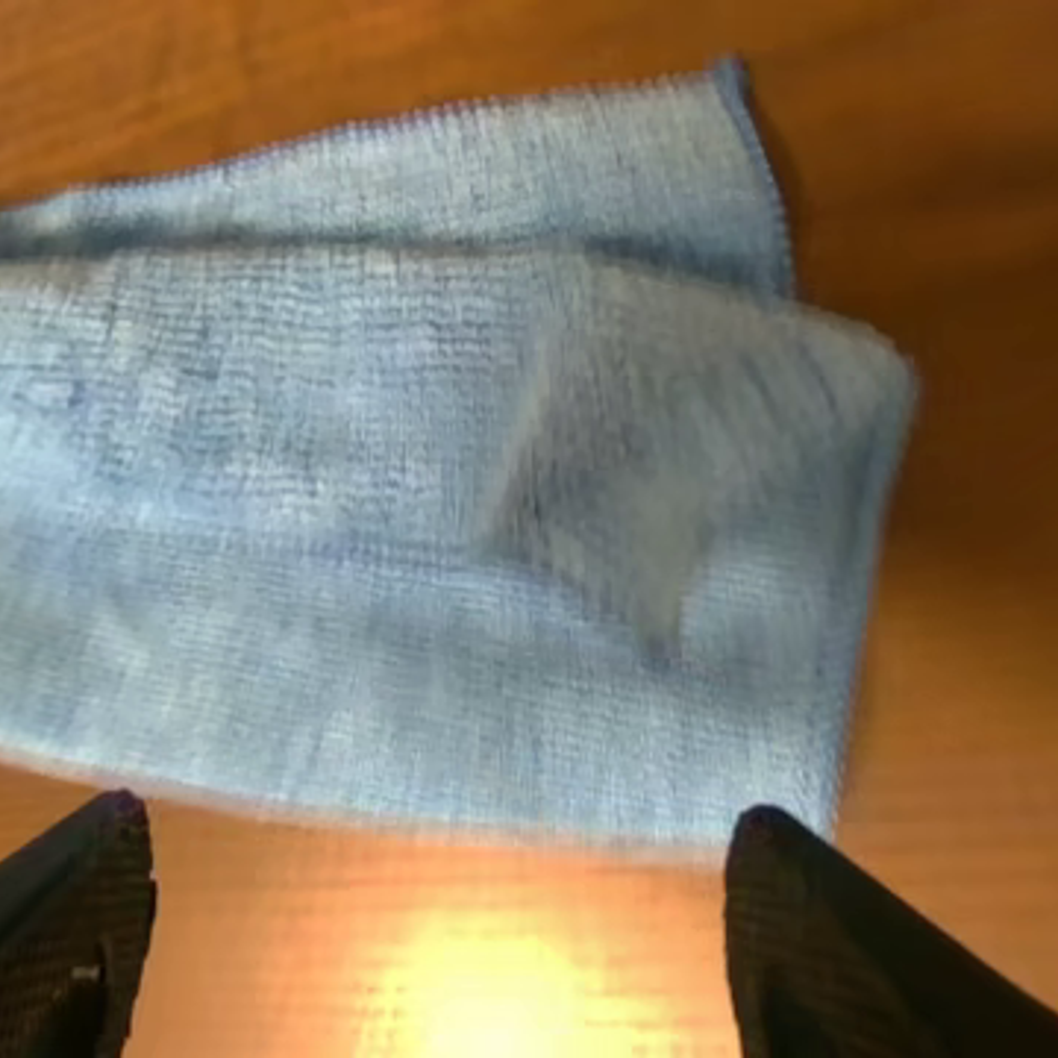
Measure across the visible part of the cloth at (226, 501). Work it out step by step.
True size ~ 14.0 cm
Endpoints: (176, 177), (274, 813)
Size in the image = sqrt((274 - 176)**2 + (813 - 177)**2) = 644 px
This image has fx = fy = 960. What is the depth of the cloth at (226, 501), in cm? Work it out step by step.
Depth = focal length * true size / size in the image = 960 * 14.0 / 644 = 20.9 cm
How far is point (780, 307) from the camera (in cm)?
16.6
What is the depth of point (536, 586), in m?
0.176
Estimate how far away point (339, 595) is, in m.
0.194
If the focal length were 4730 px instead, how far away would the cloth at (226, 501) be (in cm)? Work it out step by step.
Depth = focal length * true size / size in the image = 4730 * 14.0 / 644 = 102.8 cm
